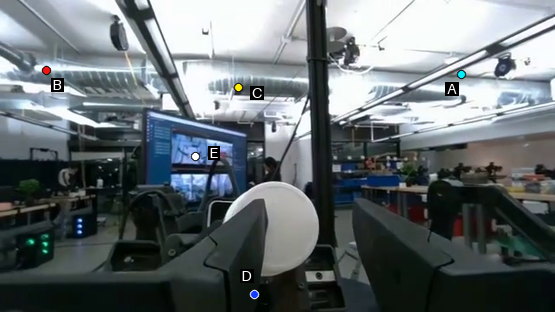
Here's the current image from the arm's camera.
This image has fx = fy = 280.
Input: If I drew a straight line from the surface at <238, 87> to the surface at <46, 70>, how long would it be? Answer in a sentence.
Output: I'd say 2.34 m.
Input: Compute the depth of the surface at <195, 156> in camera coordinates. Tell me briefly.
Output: Looks like 1.15 m.
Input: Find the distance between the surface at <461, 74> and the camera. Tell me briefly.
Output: Maybe 4.42 m.
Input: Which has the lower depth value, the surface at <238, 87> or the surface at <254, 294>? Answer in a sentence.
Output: That's the surface at <254, 294>.
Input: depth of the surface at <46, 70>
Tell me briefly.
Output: Estimated at 3.41 m.
